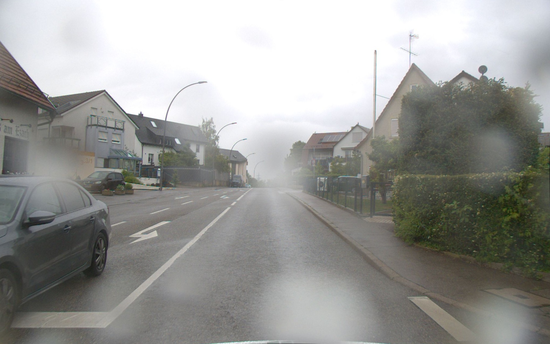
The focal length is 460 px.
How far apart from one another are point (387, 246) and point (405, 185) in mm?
1818

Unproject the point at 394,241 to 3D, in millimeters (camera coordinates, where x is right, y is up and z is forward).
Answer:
(2320, -1400, 9357)

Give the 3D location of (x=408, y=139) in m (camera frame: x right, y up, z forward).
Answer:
(3.39, 0.74, 12.18)

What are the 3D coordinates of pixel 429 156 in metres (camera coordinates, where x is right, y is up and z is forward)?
(3.79, 0.30, 11.67)

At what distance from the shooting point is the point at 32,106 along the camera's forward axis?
70.9 ft

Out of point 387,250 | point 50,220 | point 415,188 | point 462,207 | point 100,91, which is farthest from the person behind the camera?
point 100,91

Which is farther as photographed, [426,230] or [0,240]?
[426,230]

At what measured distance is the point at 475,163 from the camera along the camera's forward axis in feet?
37.3

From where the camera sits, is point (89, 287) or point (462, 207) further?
point (462, 207)

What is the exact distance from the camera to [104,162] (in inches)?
2109

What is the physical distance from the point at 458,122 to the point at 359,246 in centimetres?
460

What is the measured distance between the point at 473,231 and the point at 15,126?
1948cm

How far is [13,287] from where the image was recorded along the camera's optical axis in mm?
4321

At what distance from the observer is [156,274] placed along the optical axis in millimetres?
6931

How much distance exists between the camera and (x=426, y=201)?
895cm

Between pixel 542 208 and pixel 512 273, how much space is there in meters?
0.98

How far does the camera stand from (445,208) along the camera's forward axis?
832 cm

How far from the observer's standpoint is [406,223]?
29.9 feet

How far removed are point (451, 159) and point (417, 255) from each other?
4.19 m

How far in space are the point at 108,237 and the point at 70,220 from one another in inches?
60.2

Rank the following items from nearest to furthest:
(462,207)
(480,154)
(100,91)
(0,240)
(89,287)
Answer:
(0,240) < (89,287) < (462,207) < (480,154) < (100,91)

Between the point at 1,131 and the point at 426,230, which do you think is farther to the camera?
the point at 1,131

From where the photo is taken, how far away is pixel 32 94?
21194 mm
